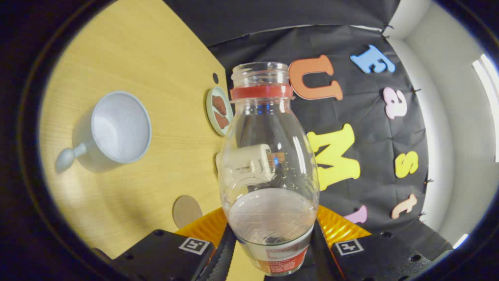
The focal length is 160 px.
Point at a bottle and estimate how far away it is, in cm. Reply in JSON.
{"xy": [265, 157], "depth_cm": 8.5}
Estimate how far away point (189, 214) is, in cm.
33.1
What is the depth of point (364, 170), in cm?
84.8
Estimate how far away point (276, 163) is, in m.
0.086
